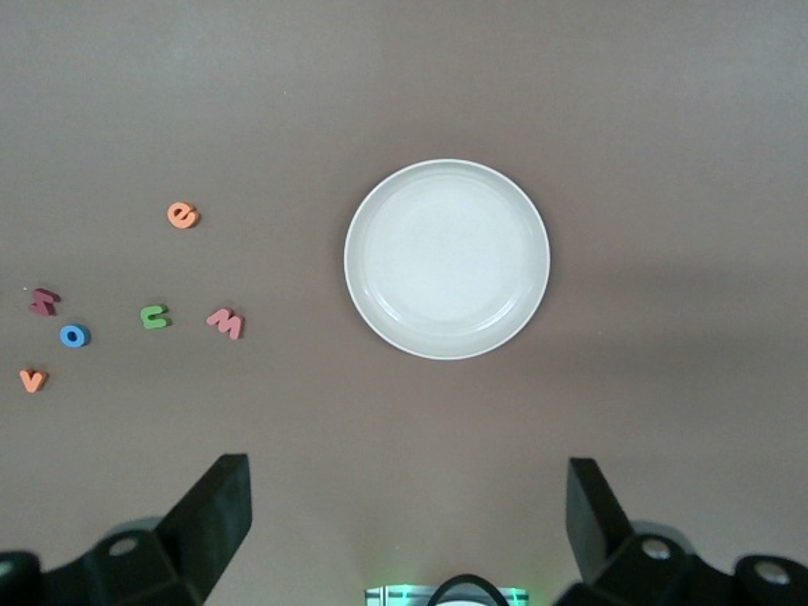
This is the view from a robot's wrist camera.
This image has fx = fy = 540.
1. How much more forward travel do the fingers need to be level with the plate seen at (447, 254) in mm? Digits only.
384
2. is the plate more right than the gripper fingers
yes
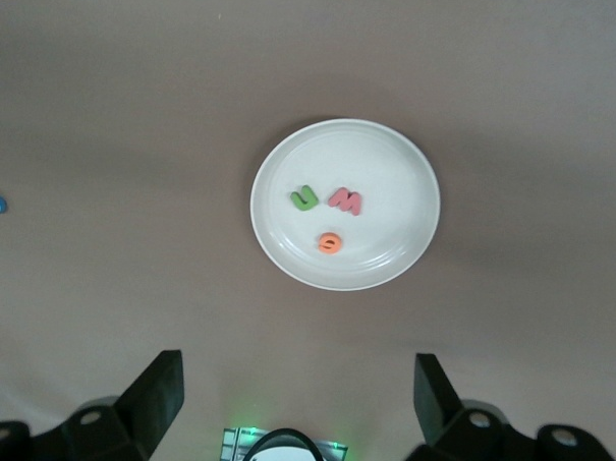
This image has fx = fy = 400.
3. How much more forward travel do the fingers need to be level with the plate seen at (358, 156) in mm? Digits only.
258
4. is the plate seen at (358, 156) more right than the gripper fingers
yes
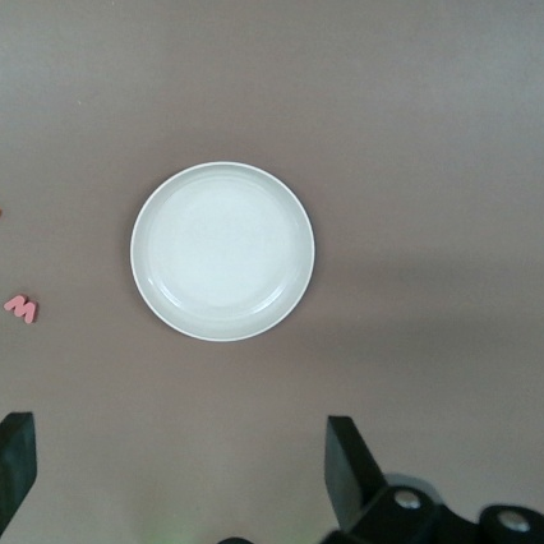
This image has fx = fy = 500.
5. How much more forward travel do the fingers need to be level with the plate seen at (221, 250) in mm? Digits only.
395
6. is the plate more right than the gripper fingers
yes
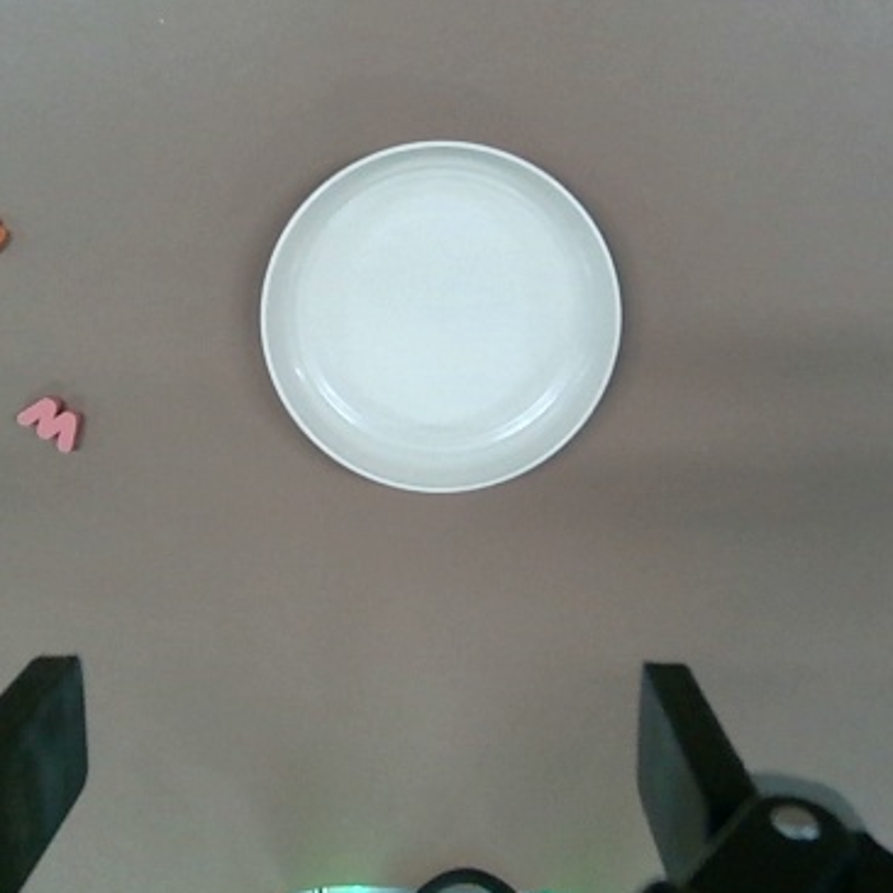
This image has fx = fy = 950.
7. How much more forward travel do the fingers need to be level with the plate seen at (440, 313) in mm? Digits only.
384
8. is the plate more right than the gripper fingers
yes
